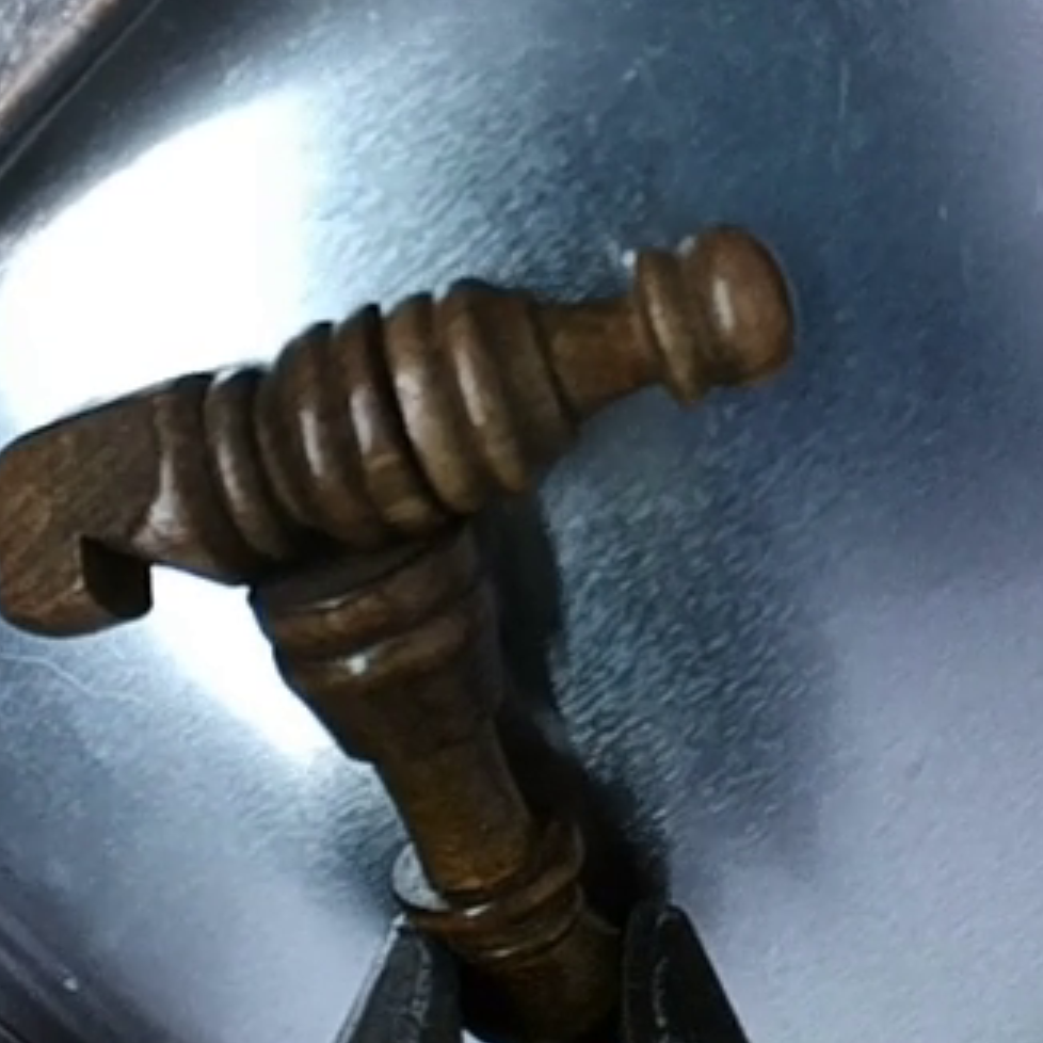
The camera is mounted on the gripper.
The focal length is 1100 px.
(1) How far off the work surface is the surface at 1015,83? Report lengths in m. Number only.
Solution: 0.000
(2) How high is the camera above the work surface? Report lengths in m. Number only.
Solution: 0.086
